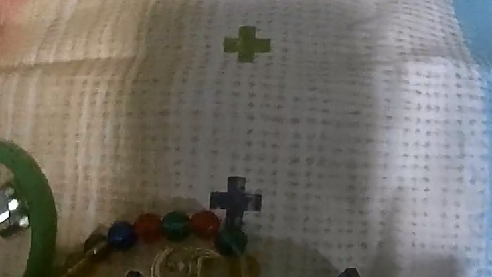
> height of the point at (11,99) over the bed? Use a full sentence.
The point at (11,99) is 0.000 m above the bed.
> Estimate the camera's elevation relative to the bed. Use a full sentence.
The lens's height over the bed is 0.123 m.
